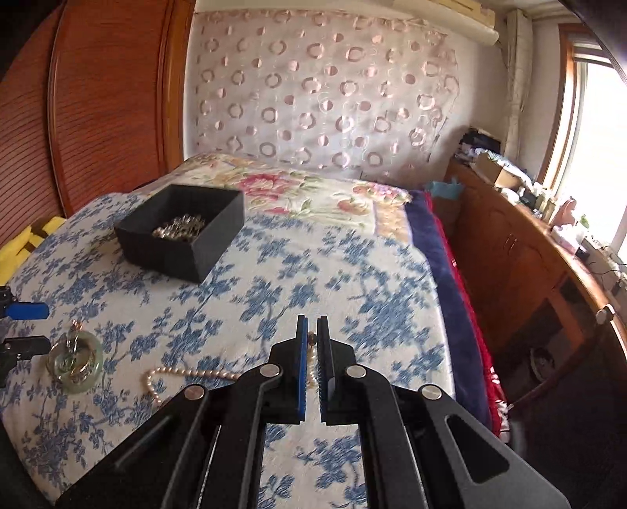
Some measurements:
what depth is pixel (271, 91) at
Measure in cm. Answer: 162.1
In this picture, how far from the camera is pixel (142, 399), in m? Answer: 0.138
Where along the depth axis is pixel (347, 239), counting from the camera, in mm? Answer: 343
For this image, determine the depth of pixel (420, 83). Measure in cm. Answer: 138.6
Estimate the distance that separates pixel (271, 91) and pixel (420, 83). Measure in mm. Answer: 1230
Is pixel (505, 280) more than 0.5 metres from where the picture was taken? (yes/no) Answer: yes
